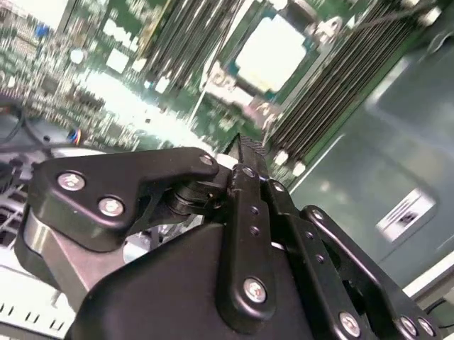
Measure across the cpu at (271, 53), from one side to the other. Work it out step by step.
True size ≈ 4.3 cm
Edges: (249, 38), (294, 70)
Apparent size = sqrt((294 - 249)^2 + (70 - 38)^2) = 55 px
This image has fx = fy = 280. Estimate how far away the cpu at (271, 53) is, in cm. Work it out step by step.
Distance = focal length * true size / apparent size = 280 * 4.3 / 55 = 21.9 cm
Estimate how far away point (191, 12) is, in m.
0.203
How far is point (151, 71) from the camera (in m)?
0.206
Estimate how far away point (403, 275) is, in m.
0.144
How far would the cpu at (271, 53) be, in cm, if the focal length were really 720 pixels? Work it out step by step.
Distance = focal length * true size / apparent size = 720 * 4.3 / 55 = 56.3 cm
